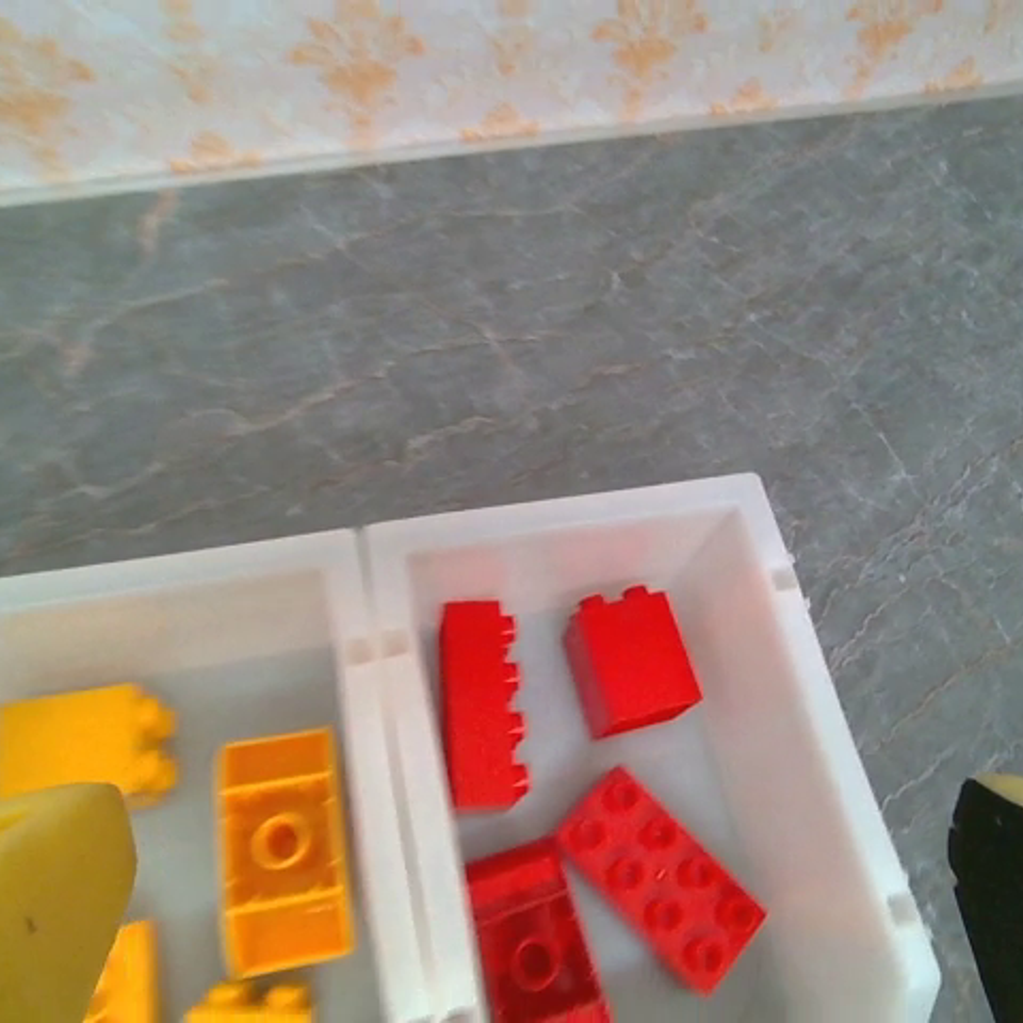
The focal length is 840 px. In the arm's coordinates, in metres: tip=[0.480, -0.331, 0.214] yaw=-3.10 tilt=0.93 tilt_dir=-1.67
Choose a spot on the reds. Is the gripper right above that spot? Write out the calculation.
Reds: pixel (629, 659)
Where the gripper would land: (450, 881)
Offset right in the image ~ 0.059 m
Offset up in the image ~ 0.068 m
Image right, in the arm's axes = (cos(yaw), sin(yaw)) = (cos(-3.10), sin(-3.10)) = (-0.999, -0.042)
Image up, in the arm's axes = (-sin(yaw), cos(yaw)) = (0.042, -0.999)
Move = offset right * image right + offset up * image up = 0.059 * (-0.999, -0.042) + 0.068 * (0.042, -0.999) = (-0.056, -0.070) m
Goal = tip + move = (0.480, -0.331) + (-0.056, -0.070) = (0.424, -0.401) m
Length of the move = sqrt((-0.056)**2 + (-0.070)**2) = 0.090 m
Lined up (within 0.02 m)? 0.090 >= 0.02, so no
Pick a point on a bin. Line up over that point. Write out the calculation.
Bin: pixel (821, 704)
Where the gripper would land: (450, 881)
Offset right in the image ~ 0.099 m
Offset up in the image ~ 0.044 m
Image right, in the arm's axes = (cos(yaw), sin(yaw)) = (cos(-3.10), sin(-3.10)) = (-0.999, -0.042)
Image up, in the arm's axes = (-sin(yaw), cos(yaw)) = (0.042, -0.999)
Move = offset right * image right + offset up * image up = 0.099 * (-0.999, -0.042) + 0.044 * (0.042, -0.999) = (-0.097, -0.048) m
Goal = tip + move = (0.480, -0.331) + (-0.097, -0.048) = (0.383, -0.379) m
Length of the move = sqrt((-0.097)**2 + (-0.048)**2) = 0.108 m
Lined up before the move (within 0.02 m)? 0.108 >= 0.02, so no
